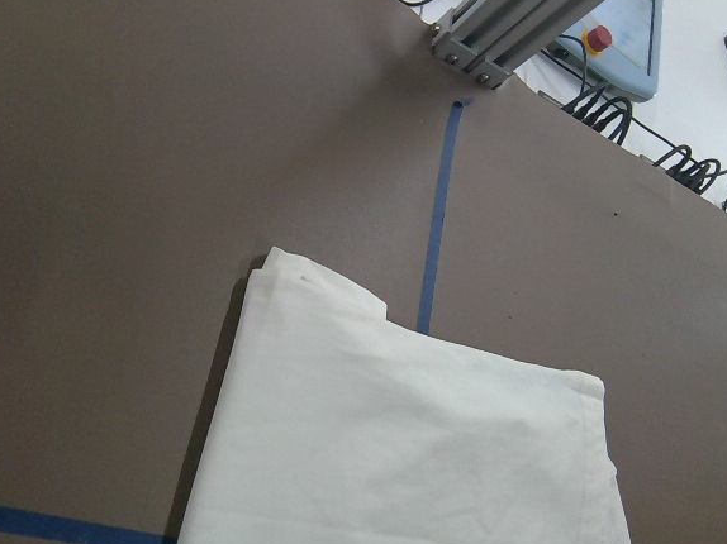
Input: I want to know how far the spot at pixel column 246, row 213 is from the spot at pixel column 587, row 241.
Options: 30.2 cm | 18.6 cm
Output: 30.2 cm
Input: Which one is more in the foreground, the spot at pixel column 134, row 327 or the spot at pixel column 414, row 415?
Options: the spot at pixel column 414, row 415 | the spot at pixel column 134, row 327
Output: the spot at pixel column 134, row 327
Input: Given the spot at pixel column 456, row 515 and the spot at pixel column 88, row 177, return the one closer to the camera.
Options: the spot at pixel column 456, row 515 | the spot at pixel column 88, row 177
Output: the spot at pixel column 88, row 177
Input: The spot at pixel column 414, row 415 to the spot at pixel column 88, row 177, how far?
Options: 45.2 cm | 23.3 cm | 6.2 cm | 12.1 cm
Output: 23.3 cm
